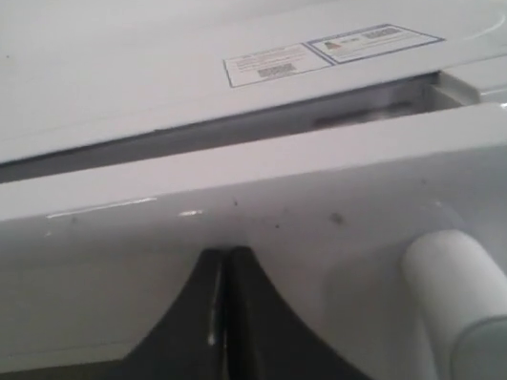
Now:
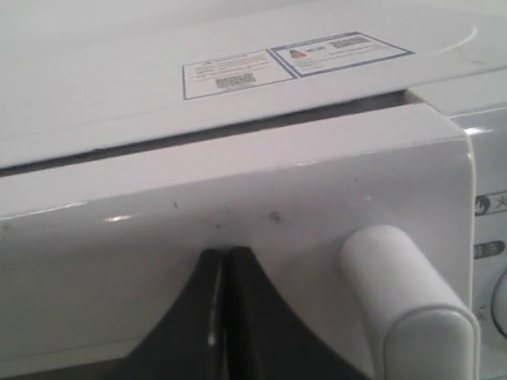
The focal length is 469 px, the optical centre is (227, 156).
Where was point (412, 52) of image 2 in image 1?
[444, 39]
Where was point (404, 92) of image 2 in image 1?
[438, 73]
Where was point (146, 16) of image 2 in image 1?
[181, 19]
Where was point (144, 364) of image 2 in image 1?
on the gripper
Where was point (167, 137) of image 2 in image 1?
[224, 116]
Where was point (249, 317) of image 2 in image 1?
on the gripper
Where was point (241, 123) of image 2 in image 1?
[290, 103]
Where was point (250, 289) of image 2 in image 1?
on the gripper
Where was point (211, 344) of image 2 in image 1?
on the gripper
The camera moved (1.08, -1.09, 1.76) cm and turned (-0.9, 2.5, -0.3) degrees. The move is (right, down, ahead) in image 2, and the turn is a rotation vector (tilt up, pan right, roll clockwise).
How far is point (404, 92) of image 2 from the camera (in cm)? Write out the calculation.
Same point in image 1: (438, 73)
Lens distortion: small
With the camera's turn undone = (438, 73) rotated by (0.9, -2.5, 0.3) degrees = (415, 68)
Parallax in y = 68 - 92 = -24 px
Pixels from centre = 68 - 156 = -88 px
Depth = (focal length * move down - pixels from centre * move ahead) / parallax = (469 * (-1.09) - (-88) * 1.76) / (-24) = (-511.21 - (-154.88)) / (-24) = -356.33 / (-24) = 14.8 cm
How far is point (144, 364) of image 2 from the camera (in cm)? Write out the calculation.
Same point in image 1: it moves with the camera, so can't triangulate
Estimated depth ≈ 6.8 cm
